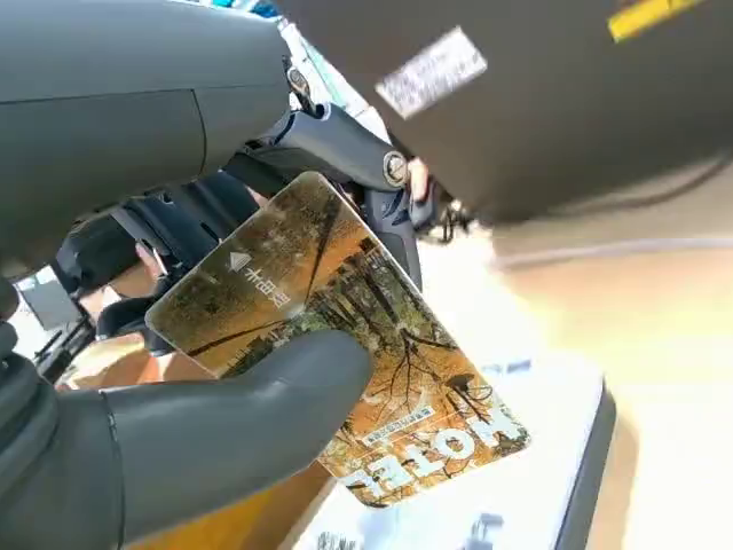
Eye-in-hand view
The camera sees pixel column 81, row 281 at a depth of 0.923 m.
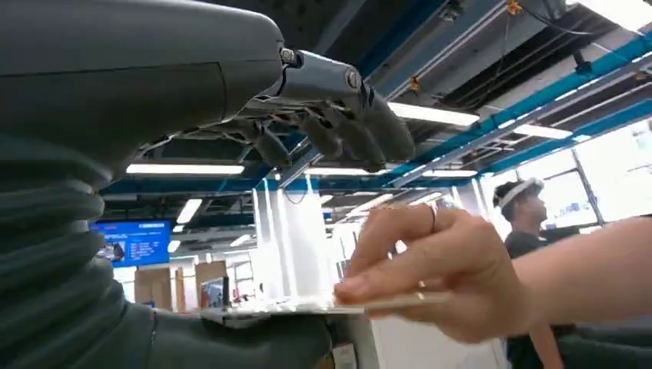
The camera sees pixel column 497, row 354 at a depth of 0.485 m.
